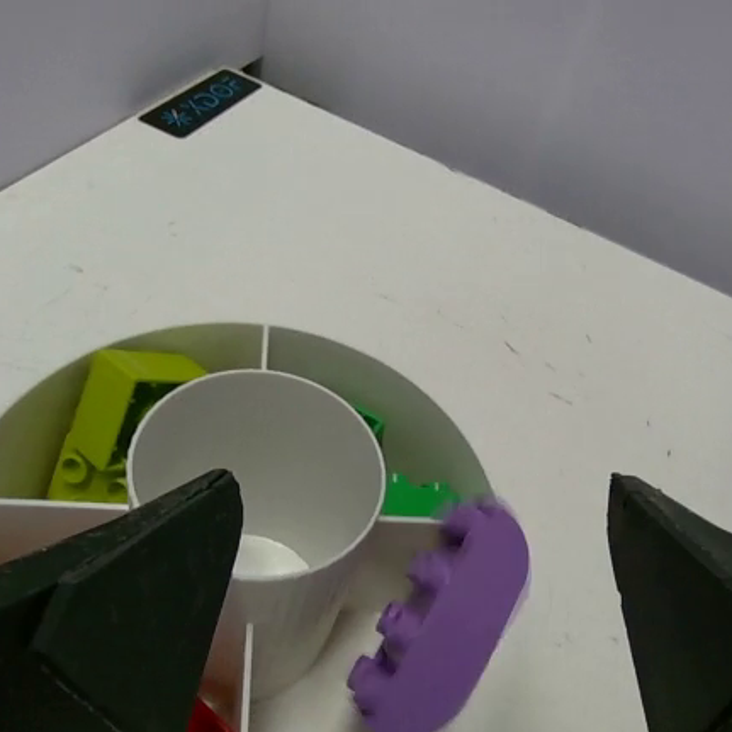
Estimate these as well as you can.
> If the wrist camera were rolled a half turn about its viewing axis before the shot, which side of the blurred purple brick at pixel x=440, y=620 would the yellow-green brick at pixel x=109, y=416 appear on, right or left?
right
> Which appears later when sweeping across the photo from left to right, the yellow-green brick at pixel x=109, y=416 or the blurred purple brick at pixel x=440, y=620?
the blurred purple brick
